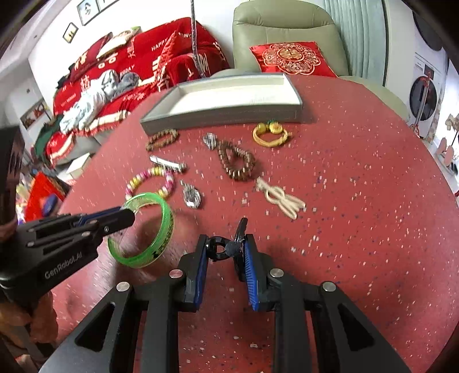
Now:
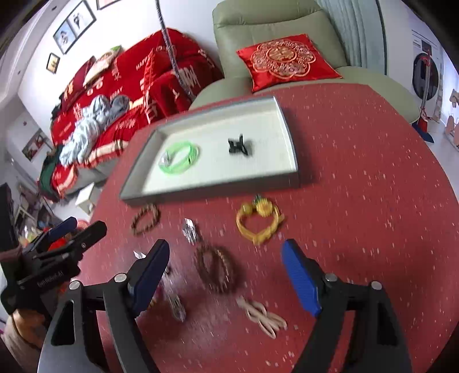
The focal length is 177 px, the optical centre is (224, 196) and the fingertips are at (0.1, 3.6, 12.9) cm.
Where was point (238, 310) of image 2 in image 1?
[256, 194]
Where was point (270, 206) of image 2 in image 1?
[280, 127]
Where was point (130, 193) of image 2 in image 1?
[156, 115]
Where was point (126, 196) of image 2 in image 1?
[151, 118]
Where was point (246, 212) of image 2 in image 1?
[261, 129]
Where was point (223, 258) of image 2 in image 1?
[243, 153]
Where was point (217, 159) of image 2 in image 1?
[234, 99]
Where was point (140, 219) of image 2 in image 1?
[157, 139]
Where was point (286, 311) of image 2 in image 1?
[303, 192]
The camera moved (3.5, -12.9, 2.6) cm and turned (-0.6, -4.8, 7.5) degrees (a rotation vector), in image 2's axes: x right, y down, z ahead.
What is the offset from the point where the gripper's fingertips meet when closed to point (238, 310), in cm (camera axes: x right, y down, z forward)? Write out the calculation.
Same point in image 1: (256, 194)
Lens distortion: too large to triangulate
Estimated depth ≈ 15.5 cm
Right of the camera ≈ 1.4 cm
Down from the camera ≈ 11.9 cm
Offset = (right, down, depth) − fingertips = (1.4, 11.9, 15.5) − (0.1, 3.6, 12.9) = (1.3, 8.3, 2.6) cm
Between the fingers? no
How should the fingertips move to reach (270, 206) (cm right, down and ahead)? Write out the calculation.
Same point in image 1: (280, 127)
Lens distortion: too large to triangulate
Estimated depth ≈ 20.6 cm
Right of the camera ≈ 5.5 cm
Down from the camera ≈ 1.2 cm
Offset = (right, down, depth) − fingertips = (5.5, 1.2, 20.6) − (0.1, 3.6, 12.9) = (5.4, -2.4, 7.7) cm
Between the fingers? no
